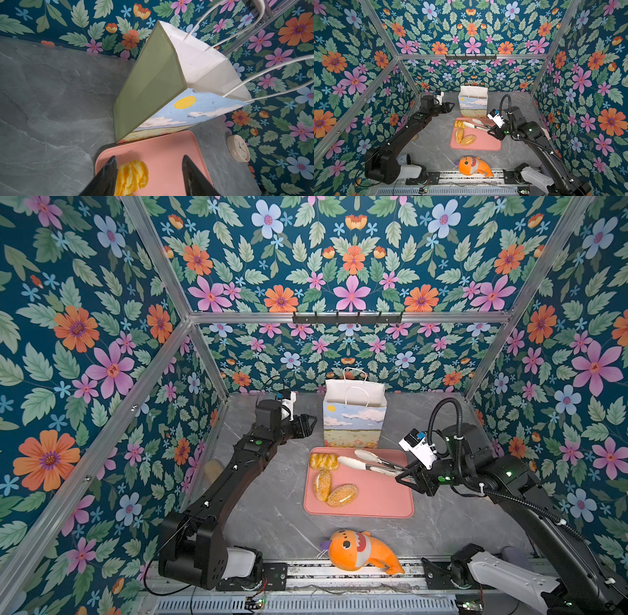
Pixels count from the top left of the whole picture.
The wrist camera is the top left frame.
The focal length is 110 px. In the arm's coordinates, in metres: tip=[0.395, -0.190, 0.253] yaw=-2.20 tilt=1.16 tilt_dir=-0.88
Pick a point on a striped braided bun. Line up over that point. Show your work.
Striped braided bun: pixel (132, 176)
Going straight down, the gripper lands at: (100, 176)
Offset right in the picture ≈ 0.062 m
Offset up in the picture ≈ -0.002 m
Picture right, in the arm's axes = (cos(yaw), sin(yaw)) = (cos(-2.20), sin(-2.20)) = (-0.589, -0.808)
Picture up, in the arm's axes = (-sin(yaw), cos(yaw)) = (0.808, -0.589)
Move = offset right · picture right + offset up · picture up = 0.062 · (-0.589, -0.808) + (-0.002) · (0.808, -0.589) = (-0.038, -0.049) m
Target = tip + move = (0.395, -0.190) + (-0.038, -0.049) = (0.357, -0.239) m
Length of the move = √((-0.038)² + (-0.049)²) = 0.062 m
Lined up before moving (within 0.02 m)? 0.062 ≥ 0.02, so no
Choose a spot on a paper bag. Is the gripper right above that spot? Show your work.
Paper bag: pixel (153, 81)
Going straight down, the gripper lands at: (100, 176)
Offset right in the picture ≈ 0.011 m
Offset up in the picture ≈ 0.102 m
Picture right, in the arm's axes = (cos(yaw), sin(yaw)) = (cos(-2.20), sin(-2.20)) = (-0.589, -0.808)
Picture up, in the arm's axes = (-sin(yaw), cos(yaw)) = (0.808, -0.589)
Move = offset right · picture right + offset up · picture up = 0.011 · (-0.589, -0.808) + 0.102 · (0.808, -0.589) = (0.076, -0.069) m
Target = tip + move = (0.395, -0.190) + (0.076, -0.069) = (0.471, -0.259) m
Length of the move = √(0.076² + (-0.069)²) = 0.103 m
Lined up (within 0.02 m)? 0.103 ≥ 0.02, so no
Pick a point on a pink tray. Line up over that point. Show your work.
Pink tray: pixel (163, 149)
Going straight down, the gripper lands at: (100, 176)
Offset right in the picture ≈ 0.182 m
Offset up in the picture ≈ 0.074 m
Picture right, in the arm's axes = (cos(yaw), sin(yaw)) = (cos(-2.20), sin(-2.20)) = (-0.589, -0.808)
Picture up, in the arm's axes = (-sin(yaw), cos(yaw)) = (0.808, -0.589)
Move = offset right · picture right + offset up · picture up = 0.182 · (-0.589, -0.808) + 0.074 · (0.808, -0.589) = (-0.047, -0.191) m
Target = tip + move = (0.395, -0.190) + (-0.047, -0.191) = (0.348, -0.381) m
Length of the move = √((-0.047)² + (-0.191)²) = 0.197 m
Lined up before moving (within 0.02 m)? 0.197 ≥ 0.02, so no
